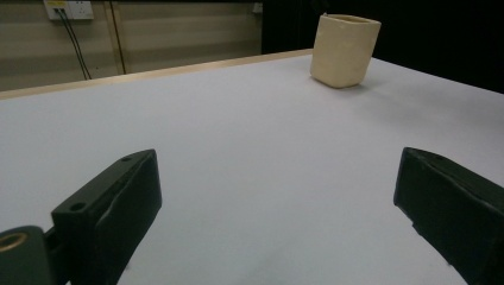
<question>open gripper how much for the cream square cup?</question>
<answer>94 mm</answer>
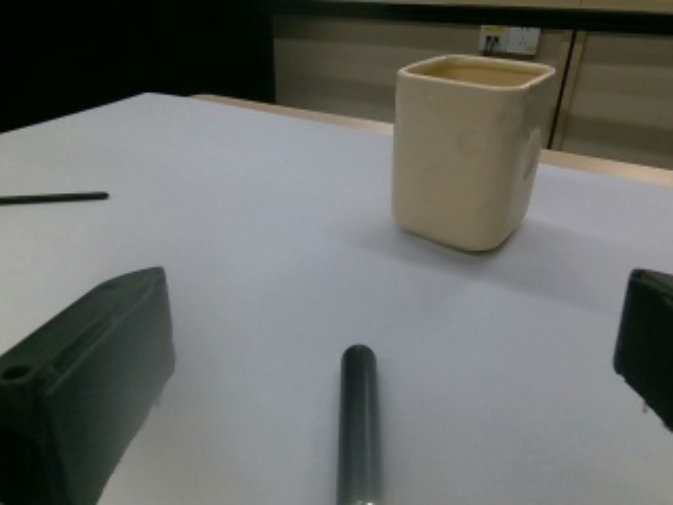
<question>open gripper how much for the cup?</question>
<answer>93 mm</answer>
